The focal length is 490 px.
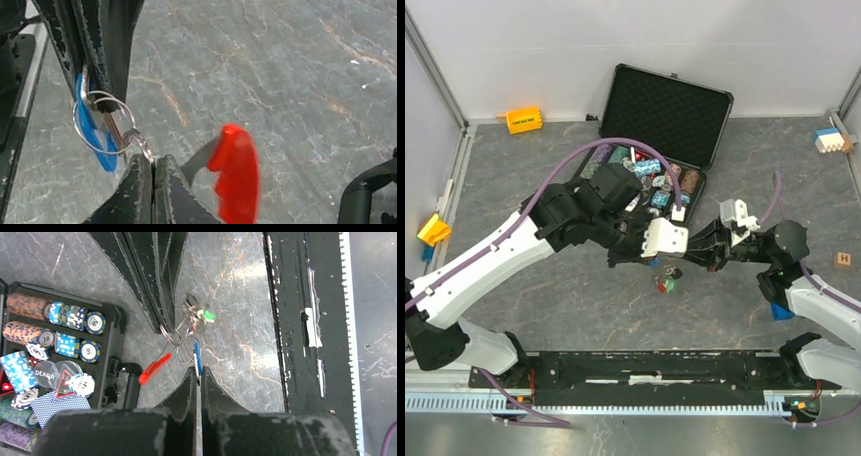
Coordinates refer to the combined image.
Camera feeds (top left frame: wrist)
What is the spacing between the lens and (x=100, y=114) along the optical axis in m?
0.164

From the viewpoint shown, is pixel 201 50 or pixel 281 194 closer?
pixel 281 194

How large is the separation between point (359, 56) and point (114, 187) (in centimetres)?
35.6

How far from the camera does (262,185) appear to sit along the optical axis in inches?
18.03

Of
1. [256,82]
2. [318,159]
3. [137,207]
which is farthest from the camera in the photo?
[256,82]

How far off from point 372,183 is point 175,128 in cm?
19.4

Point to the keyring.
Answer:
(111, 155)

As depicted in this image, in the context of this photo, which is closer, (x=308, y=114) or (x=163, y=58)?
(x=308, y=114)

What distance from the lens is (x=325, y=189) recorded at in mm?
459

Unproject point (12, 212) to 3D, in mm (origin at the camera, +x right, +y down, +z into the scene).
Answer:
(-163, 88, 416)

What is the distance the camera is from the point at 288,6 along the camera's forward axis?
706mm

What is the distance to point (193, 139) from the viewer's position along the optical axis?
0.496m

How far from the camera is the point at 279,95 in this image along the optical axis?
55.6 cm

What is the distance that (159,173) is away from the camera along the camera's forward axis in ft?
0.412

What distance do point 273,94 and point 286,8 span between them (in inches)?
7.74

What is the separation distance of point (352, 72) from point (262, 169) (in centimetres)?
20.1

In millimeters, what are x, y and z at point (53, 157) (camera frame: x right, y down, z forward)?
(-142, 45, 467)

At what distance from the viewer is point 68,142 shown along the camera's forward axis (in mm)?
483
